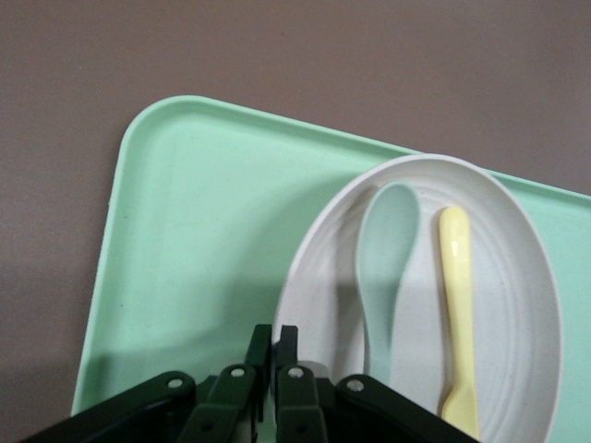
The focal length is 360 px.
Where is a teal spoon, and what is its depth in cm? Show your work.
Pixel: (389, 230)
Edges: (365, 350), (397, 182)
Size in the image = √((397 - 365)² + (350 - 182)²) = 171 px
Actual size ≈ 7.9 cm
Distance = focal length × actual size / size in the image = 360 × 7.9 / 171 = 16.6 cm
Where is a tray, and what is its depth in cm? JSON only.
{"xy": [223, 185], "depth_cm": 18.5}
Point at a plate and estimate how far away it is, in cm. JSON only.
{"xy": [518, 339], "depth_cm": 19.9}
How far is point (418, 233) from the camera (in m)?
0.18
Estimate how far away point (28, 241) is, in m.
0.16
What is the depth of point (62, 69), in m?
0.17
